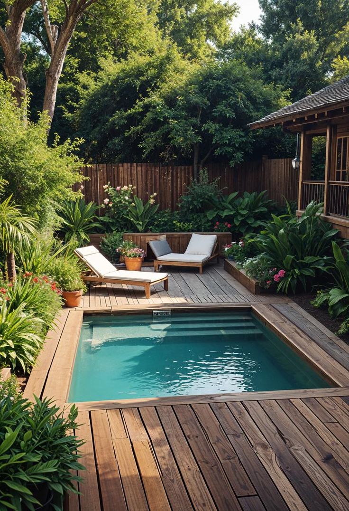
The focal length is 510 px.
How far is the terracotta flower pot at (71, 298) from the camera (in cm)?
841.4
